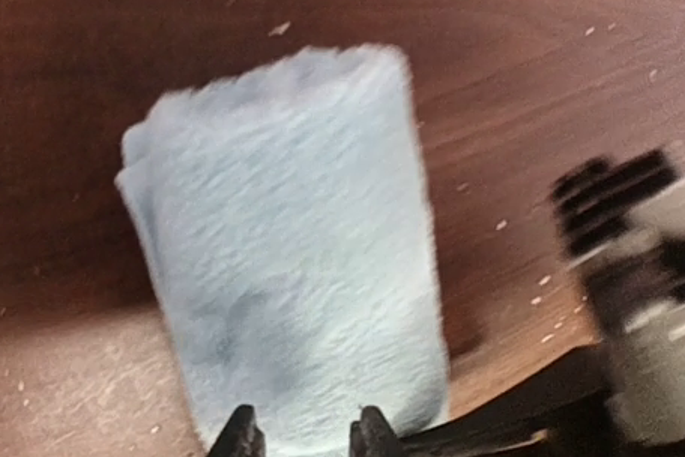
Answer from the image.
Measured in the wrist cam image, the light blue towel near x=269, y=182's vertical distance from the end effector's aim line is 3.8 cm up.
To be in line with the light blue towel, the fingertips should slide 0.8 cm left.
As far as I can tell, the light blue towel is 11.0 cm from the camera.
